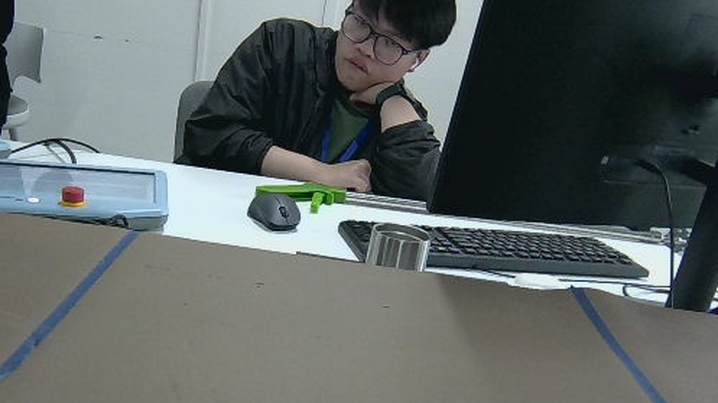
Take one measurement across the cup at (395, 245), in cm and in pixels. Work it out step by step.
Real size ~ 5.6 cm
Edge pixels: (369, 241), (428, 250)
Apparent size = sqrt((428 - 369)**2 + (250 - 241)**2) = 60 px
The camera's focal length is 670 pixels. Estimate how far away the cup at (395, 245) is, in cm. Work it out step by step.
Distance from the camera = focal length * real size / apparent size = 670 * 5.6 / 60 = 62.5 cm
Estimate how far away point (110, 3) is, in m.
2.295
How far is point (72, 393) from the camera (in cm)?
36.7
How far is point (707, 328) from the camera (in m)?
0.573
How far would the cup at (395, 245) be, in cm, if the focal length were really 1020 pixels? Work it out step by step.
Distance from the camera = focal length * real size / apparent size = 1020 * 5.6 / 60 = 95.2 cm
